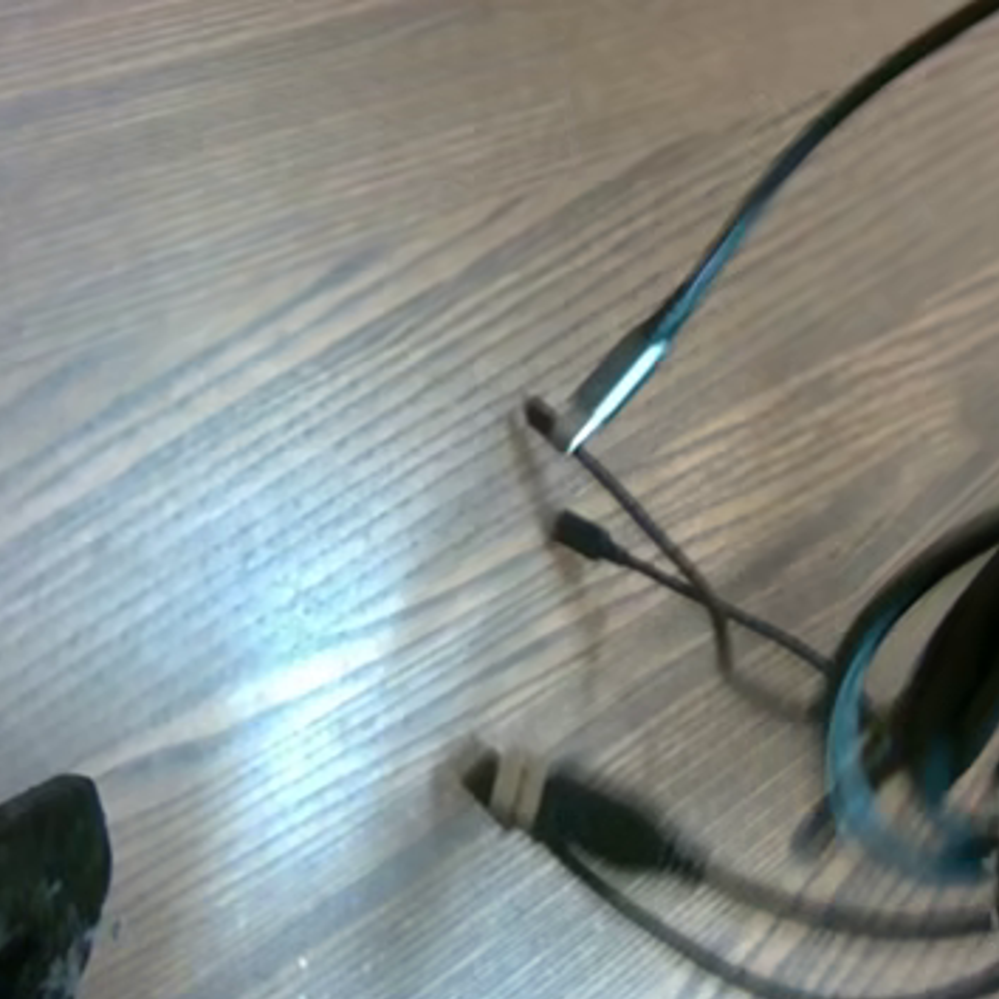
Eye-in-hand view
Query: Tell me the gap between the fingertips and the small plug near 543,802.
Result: 231 millimetres.
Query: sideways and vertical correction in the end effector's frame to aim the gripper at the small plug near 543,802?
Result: Left 8 millimetres; down 158 millimetres.
